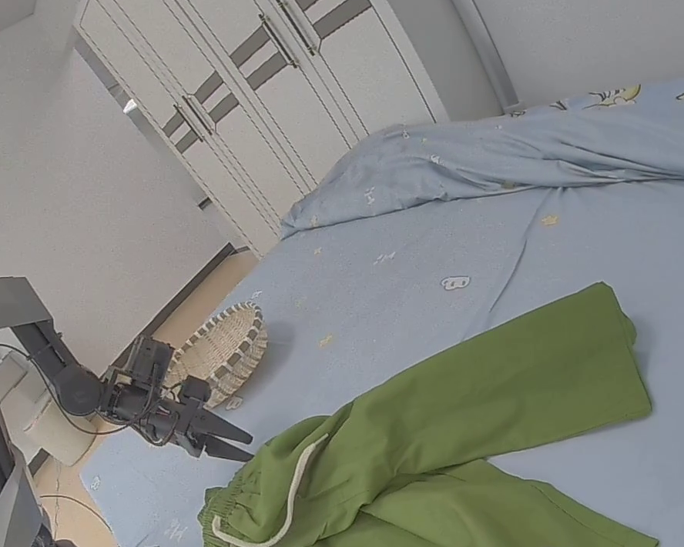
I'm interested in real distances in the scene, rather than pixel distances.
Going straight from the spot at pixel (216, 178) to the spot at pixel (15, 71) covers 2.32m.
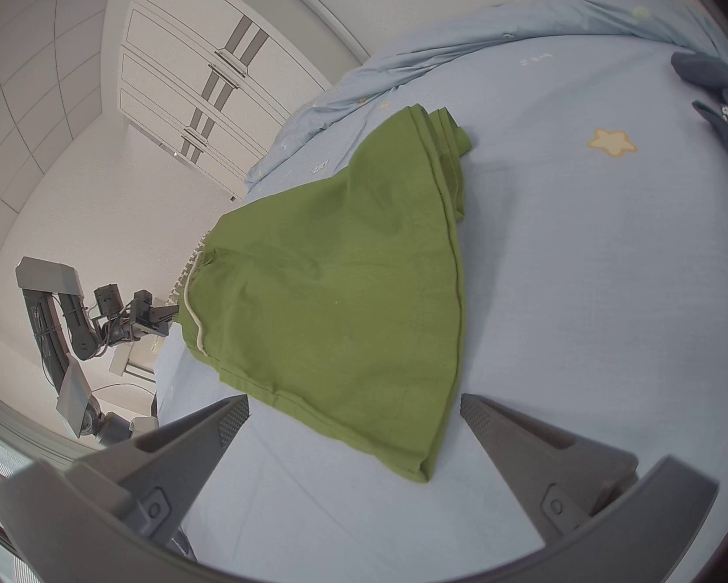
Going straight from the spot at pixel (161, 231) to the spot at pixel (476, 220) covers 3.67m.
